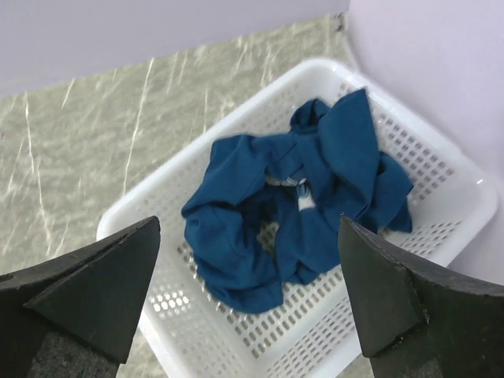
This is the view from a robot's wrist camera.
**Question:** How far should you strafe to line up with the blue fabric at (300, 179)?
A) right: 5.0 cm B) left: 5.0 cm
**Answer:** A) right: 5.0 cm

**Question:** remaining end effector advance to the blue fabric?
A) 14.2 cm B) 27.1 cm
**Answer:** A) 14.2 cm

